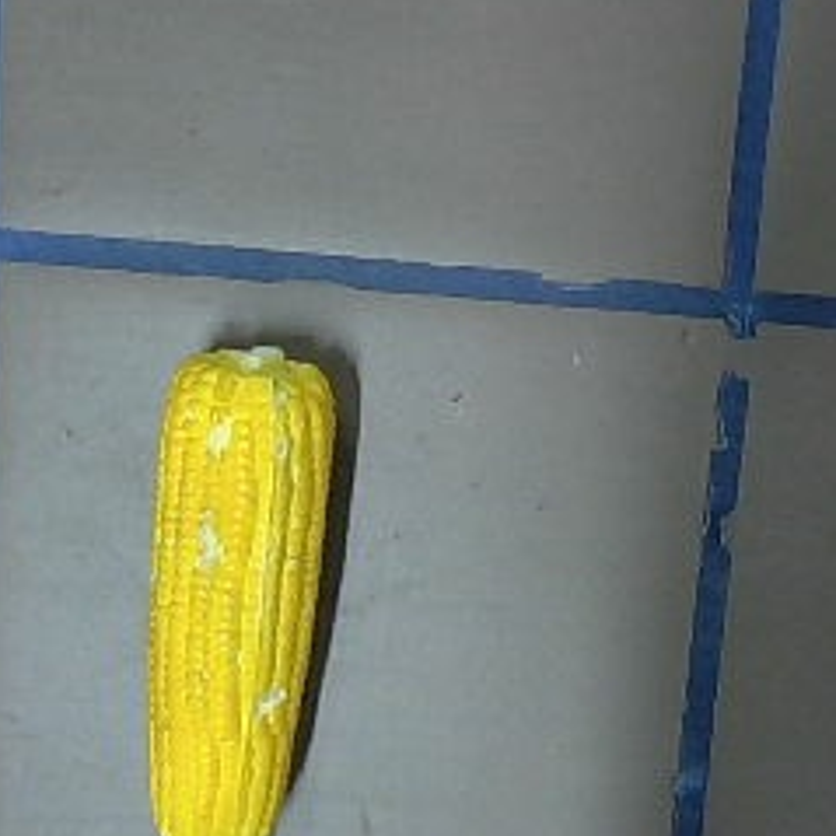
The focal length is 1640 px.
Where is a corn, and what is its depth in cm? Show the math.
Location: (250, 418)
Endpoints: (150, 632), (310, 647)
Span in the image = sqrt((310 - 150)^2 + (647 - 632)^2) = 161 px
Actual span ≈ 4.7 cm
Depth = focal length * actual span / span in the image = 1640 * 4.7 / 161 = 47.9 cm
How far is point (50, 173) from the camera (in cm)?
49.4
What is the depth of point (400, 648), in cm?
51.3
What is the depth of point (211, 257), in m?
0.50
